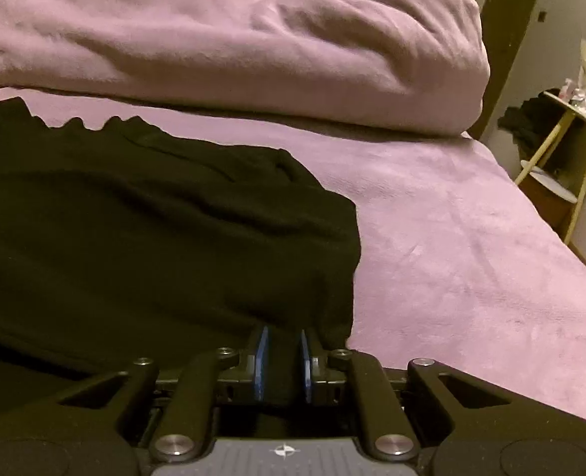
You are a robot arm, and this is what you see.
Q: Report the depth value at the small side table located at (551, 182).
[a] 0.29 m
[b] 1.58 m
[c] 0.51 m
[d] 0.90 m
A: b
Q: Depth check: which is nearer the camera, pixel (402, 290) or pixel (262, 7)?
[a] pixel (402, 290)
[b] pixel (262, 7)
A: a
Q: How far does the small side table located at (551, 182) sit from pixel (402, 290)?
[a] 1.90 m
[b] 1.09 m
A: a
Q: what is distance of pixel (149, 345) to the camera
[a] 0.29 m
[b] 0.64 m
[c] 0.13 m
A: c
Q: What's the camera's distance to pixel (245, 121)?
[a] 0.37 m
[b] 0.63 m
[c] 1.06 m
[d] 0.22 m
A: a
